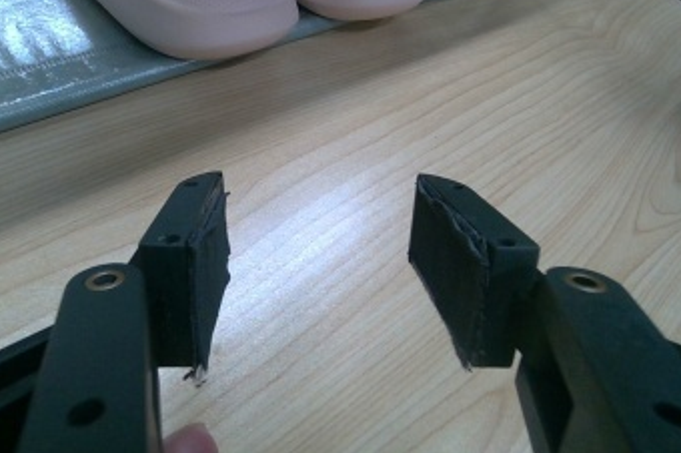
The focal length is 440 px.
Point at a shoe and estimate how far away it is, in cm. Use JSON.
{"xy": [205, 17], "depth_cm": 19.2}
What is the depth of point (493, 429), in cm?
16.1
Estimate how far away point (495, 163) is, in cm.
24.1
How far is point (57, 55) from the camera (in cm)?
20.1
